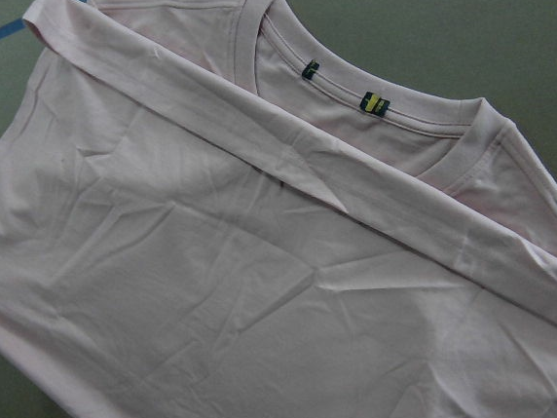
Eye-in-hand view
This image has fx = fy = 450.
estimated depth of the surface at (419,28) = 28 centimetres
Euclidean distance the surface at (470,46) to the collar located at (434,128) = 5 centimetres
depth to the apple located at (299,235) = not in frame
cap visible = no
